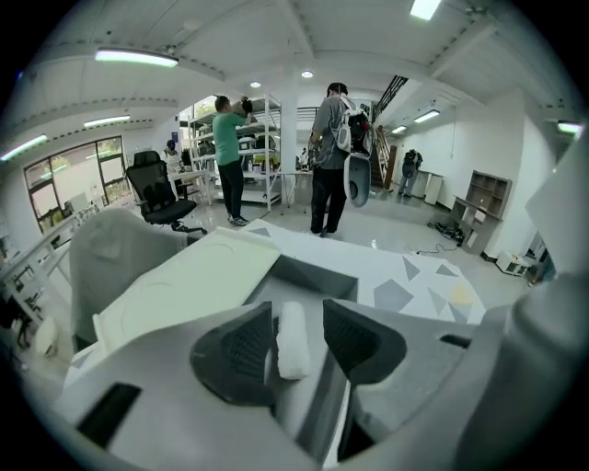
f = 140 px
Which is more close to camera, the open dark box located at (317, 277) or the point at (387, 232)?
open dark box located at (317, 277)
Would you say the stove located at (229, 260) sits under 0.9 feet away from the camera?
Not in frame.
